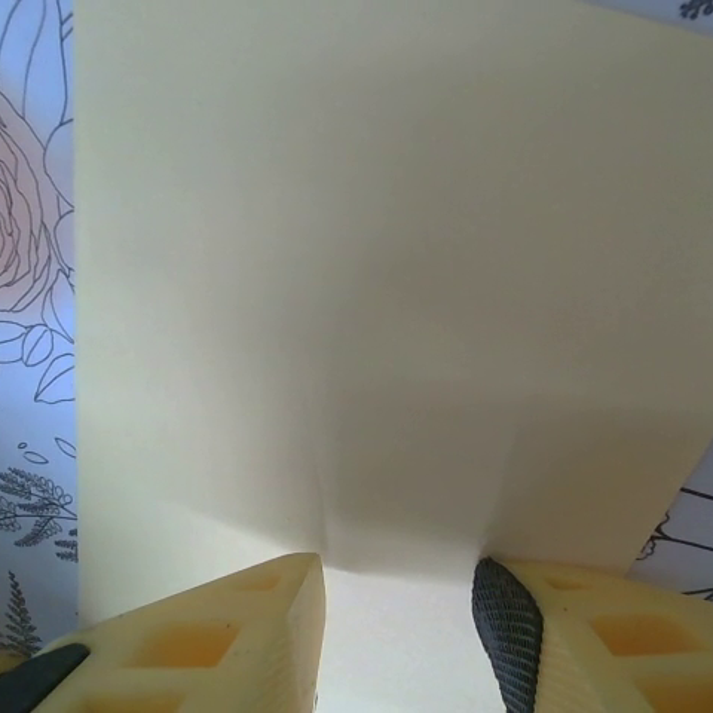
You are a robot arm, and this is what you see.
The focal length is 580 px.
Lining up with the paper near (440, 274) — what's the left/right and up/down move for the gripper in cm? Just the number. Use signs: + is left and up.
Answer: -0.3, 5.0
